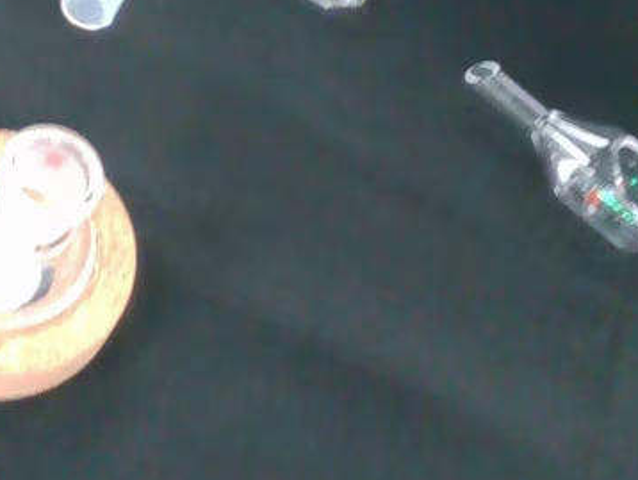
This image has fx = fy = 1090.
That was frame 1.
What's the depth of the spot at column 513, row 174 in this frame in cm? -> Depth: 44.6 cm.
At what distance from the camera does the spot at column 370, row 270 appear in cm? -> About 40.6 cm.
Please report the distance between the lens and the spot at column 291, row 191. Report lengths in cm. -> The camera is 40.5 cm from the spot at column 291, row 191.
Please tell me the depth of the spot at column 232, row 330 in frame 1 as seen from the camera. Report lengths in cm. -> Depth: 37.7 cm.
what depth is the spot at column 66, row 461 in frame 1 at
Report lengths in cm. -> About 34.1 cm from the camera.
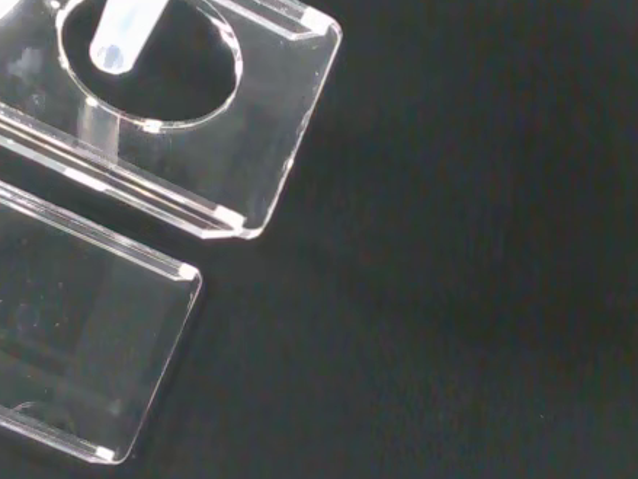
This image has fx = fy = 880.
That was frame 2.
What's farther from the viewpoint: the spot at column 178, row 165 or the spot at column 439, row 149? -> The spot at column 439, row 149 is further.
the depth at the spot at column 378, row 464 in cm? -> Looks like 39.6 cm.
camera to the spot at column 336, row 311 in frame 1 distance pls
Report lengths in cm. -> I'd estimate 39.4 cm.
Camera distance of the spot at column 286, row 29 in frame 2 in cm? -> 24.4 cm, roughly.
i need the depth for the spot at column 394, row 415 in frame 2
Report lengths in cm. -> Somewhere near 41.0 cm.
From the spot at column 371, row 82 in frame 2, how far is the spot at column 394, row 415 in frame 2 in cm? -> Just about 19.3 cm.
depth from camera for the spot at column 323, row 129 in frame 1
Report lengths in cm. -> Roughly 42.0 cm.
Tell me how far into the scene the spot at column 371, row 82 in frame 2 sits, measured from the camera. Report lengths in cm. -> 50.2 cm or so.
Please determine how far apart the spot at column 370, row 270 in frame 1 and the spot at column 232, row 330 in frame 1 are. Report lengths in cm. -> That's roughly 6.0 cm.
